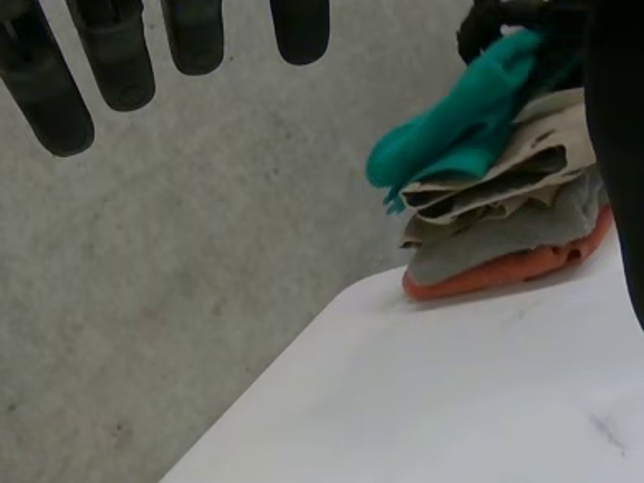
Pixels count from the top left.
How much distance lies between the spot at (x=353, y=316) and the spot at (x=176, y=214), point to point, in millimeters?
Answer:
~267 millimeters
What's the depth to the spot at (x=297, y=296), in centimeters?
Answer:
~95.0 centimeters
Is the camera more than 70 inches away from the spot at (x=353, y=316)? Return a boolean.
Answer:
false
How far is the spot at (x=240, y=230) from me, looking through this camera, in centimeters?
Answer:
~90.7 centimeters
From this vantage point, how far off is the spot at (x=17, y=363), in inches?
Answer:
~25.5 inches
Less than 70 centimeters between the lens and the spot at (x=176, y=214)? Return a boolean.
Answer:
false
